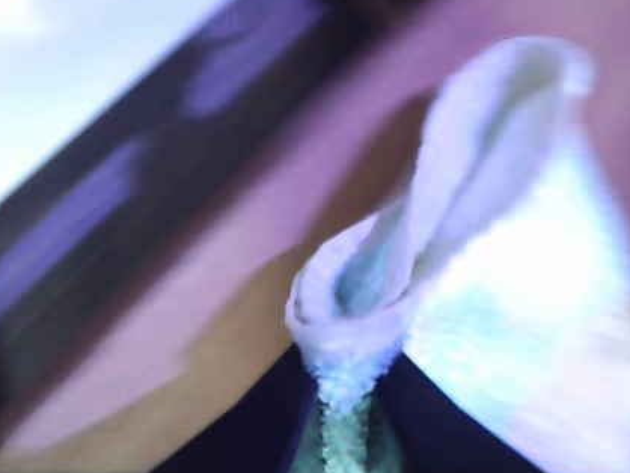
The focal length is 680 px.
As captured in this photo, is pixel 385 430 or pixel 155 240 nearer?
pixel 385 430

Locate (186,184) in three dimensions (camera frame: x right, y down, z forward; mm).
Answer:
(-28, -11, 146)

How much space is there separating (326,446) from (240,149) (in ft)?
0.223

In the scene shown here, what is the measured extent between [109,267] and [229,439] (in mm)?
63

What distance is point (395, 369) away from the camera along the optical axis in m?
0.108

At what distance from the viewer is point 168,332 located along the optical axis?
0.146m

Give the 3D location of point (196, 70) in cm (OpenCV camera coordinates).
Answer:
(-2.5, -3.6, 14.5)

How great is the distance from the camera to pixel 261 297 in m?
0.155

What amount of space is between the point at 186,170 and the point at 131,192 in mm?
12

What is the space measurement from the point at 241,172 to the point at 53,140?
1.55 inches

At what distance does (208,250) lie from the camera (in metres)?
0.149

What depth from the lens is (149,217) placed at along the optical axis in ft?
0.469

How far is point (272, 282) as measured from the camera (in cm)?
15.6

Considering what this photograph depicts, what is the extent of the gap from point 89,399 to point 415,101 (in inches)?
4.00

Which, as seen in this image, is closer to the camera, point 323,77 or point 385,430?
point 385,430

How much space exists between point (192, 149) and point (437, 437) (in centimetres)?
8.4

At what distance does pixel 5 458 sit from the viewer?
0.133 meters

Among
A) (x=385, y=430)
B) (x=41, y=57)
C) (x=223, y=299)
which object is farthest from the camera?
(x=223, y=299)

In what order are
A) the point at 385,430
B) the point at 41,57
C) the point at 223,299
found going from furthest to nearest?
the point at 223,299 → the point at 41,57 → the point at 385,430

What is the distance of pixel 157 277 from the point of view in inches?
5.69

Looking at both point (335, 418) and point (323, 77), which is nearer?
point (335, 418)

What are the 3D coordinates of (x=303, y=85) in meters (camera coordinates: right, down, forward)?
(-0.003, -0.035, 0.158)

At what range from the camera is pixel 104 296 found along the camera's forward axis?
0.459ft
